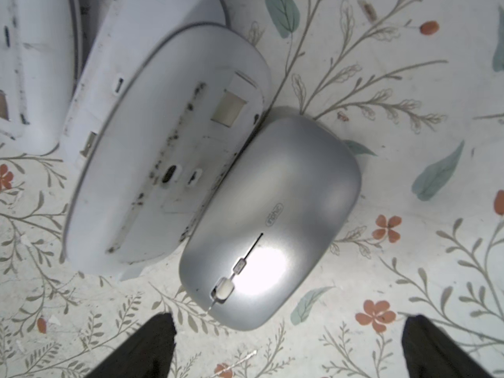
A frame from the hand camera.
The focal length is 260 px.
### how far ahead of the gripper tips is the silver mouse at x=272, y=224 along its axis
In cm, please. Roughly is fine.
4 cm

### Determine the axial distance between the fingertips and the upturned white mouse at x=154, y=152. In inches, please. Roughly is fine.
1 in

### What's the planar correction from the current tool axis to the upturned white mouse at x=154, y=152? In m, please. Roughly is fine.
0.05 m left, 0.05 m up

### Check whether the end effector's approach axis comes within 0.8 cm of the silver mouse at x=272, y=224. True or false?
false

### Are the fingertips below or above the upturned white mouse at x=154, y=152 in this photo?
below

